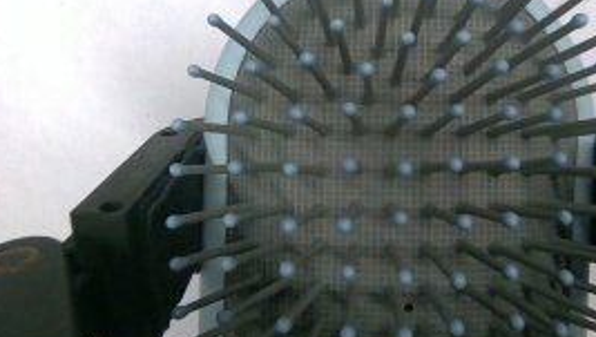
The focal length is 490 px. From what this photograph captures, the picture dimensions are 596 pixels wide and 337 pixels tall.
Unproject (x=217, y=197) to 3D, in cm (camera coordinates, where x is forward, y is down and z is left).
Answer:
(8.8, 0.5, 1.4)

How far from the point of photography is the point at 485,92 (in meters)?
0.09

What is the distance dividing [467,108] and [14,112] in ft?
0.43

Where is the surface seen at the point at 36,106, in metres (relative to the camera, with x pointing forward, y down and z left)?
(0.149, -0.018, 0.075)

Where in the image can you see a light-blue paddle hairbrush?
[396,201]

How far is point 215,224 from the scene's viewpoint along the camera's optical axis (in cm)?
8.8

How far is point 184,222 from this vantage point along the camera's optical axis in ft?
0.26

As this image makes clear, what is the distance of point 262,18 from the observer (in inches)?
3.62

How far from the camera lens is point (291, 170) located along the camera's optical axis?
3.23 inches

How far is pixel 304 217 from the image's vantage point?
82 mm

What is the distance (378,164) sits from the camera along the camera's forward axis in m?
0.08

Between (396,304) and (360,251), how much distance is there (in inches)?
0.41

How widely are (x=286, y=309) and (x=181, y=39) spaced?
95 millimetres

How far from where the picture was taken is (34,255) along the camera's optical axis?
68mm

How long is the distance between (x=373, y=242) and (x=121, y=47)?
0.344 ft
